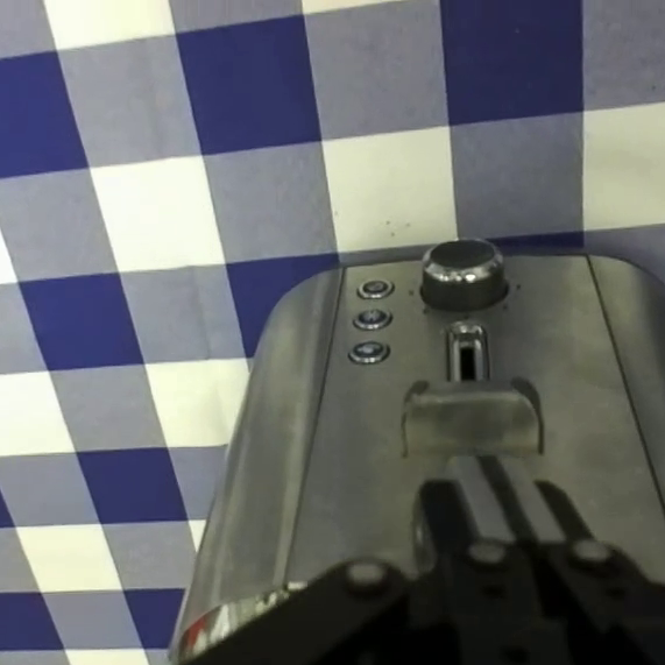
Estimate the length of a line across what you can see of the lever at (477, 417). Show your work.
Actual span ~ 3.1 cm
Edges: (402, 419), (539, 417)
Span in pixels = sqrt((539 - 402)**2 + (419 - 417)**2) = 137 px
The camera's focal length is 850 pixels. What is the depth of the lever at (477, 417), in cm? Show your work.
Depth = focal length * actual span / span in pixels = 850 * 3.1 / 137 = 19.2 cm
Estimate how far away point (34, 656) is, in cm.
45.5
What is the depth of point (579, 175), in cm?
28.5
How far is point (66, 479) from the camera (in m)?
0.389
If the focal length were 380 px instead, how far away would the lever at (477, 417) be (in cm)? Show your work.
Depth = focal length * actual span / span in pixels = 380 * 3.1 / 137 = 8.6 cm
